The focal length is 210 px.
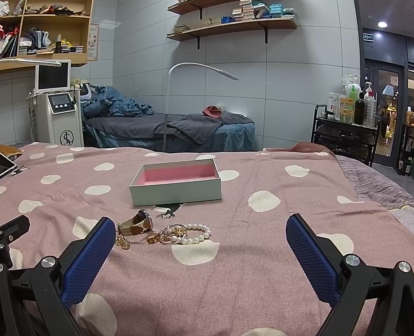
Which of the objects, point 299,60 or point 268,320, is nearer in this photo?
point 268,320

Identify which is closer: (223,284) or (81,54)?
(223,284)

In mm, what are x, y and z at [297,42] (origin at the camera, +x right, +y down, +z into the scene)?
(675, -908, 1268)

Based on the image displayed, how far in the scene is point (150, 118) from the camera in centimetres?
179.3

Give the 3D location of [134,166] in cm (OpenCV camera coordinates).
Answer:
(-23.8, -0.4, 67.1)

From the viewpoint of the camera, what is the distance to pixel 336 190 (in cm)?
44.1

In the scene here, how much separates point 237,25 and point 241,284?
1697 mm

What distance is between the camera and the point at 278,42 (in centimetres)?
135.6

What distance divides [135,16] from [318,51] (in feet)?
7.71

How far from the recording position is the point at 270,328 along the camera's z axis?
0.17 metres

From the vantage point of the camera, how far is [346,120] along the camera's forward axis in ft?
2.82

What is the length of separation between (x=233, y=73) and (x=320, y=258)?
1.80 meters

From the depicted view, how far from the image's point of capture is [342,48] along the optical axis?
107.6 cm

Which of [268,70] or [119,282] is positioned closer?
[119,282]

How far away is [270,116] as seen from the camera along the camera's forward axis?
62.16 inches

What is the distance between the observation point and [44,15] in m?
1.06

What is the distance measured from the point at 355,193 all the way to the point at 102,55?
330.8 cm
